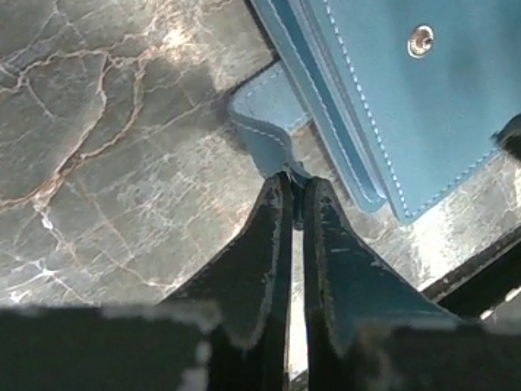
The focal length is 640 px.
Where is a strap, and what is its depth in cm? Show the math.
Location: (270, 116)
Edge pixels: (244, 143), (305, 110)
Size in the image = √((305 - 244)² + (143 - 110)²) = 69 px
True size ≈ 2.0 cm
Distance = focal length × true size / size in the image = 640 × 2.0 / 69 = 18.6 cm
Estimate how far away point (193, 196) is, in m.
0.172
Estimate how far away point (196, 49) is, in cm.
15.7
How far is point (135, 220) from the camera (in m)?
0.166
